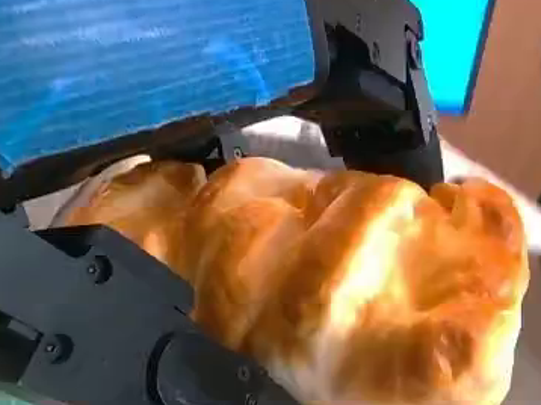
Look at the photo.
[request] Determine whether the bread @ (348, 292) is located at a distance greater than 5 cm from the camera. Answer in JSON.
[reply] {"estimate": true}
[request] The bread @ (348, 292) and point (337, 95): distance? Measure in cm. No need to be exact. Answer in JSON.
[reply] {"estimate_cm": 4}
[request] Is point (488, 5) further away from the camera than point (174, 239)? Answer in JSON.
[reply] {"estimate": true}
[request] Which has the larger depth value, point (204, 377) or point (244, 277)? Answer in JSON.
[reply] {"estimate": "point (244, 277)"}
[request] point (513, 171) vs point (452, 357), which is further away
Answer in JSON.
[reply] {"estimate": "point (513, 171)"}
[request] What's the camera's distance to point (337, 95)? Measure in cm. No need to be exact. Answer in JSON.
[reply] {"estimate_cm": 11}
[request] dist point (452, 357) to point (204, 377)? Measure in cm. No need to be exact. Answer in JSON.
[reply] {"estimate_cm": 5}
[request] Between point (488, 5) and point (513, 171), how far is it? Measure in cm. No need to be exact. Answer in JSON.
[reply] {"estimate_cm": 248}
